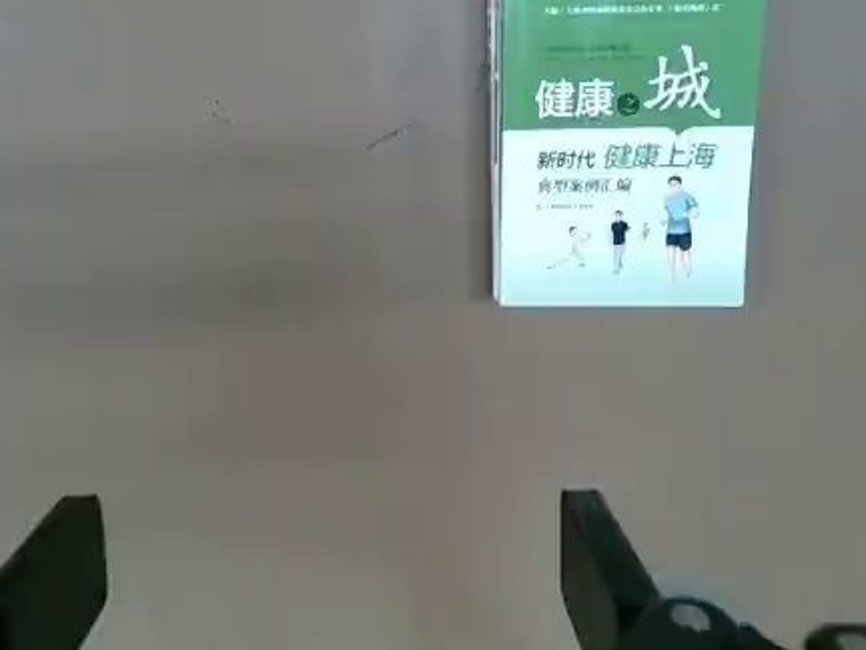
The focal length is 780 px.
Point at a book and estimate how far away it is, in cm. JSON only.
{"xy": [626, 59], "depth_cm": 51.7}
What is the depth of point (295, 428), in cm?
62.6
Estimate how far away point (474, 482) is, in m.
0.630
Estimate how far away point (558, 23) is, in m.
0.513
